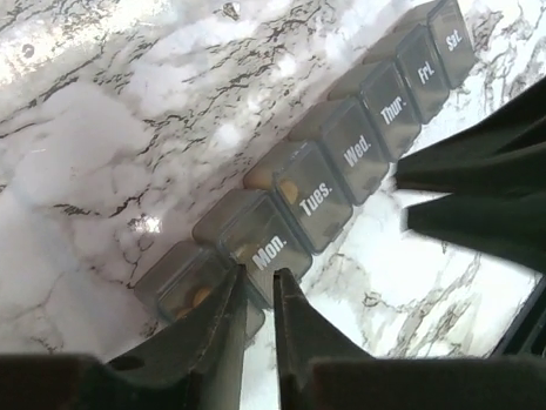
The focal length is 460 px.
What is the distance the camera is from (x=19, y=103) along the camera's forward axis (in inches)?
5.20

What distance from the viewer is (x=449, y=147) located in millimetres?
141

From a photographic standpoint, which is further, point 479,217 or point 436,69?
point 436,69

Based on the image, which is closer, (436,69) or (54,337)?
(54,337)

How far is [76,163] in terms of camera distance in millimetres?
143

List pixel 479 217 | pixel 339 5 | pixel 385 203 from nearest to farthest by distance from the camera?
1. pixel 479 217
2. pixel 339 5
3. pixel 385 203

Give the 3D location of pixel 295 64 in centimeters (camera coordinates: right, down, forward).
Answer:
(0.9, -5.8, 19.2)

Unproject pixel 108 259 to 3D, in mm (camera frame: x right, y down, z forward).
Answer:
(-54, 18, 151)

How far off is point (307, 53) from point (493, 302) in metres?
0.229

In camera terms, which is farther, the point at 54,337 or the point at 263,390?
the point at 263,390

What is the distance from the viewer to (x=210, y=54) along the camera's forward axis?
0.168 meters

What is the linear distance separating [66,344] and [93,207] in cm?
4.4

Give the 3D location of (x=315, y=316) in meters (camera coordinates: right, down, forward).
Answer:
(0.009, 0.024, 0.099)

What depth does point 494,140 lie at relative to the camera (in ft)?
0.427

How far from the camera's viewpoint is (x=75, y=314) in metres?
0.146

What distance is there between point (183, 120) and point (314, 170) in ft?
0.166

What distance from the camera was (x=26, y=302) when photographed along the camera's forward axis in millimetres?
137

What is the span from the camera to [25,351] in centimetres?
13.7

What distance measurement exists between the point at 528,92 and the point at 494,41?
0.184m

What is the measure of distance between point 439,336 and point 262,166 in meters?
0.177

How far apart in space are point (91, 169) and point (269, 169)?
6.1cm

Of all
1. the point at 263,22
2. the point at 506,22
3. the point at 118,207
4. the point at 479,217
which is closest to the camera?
the point at 479,217

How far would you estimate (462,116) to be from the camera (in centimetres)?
27.4
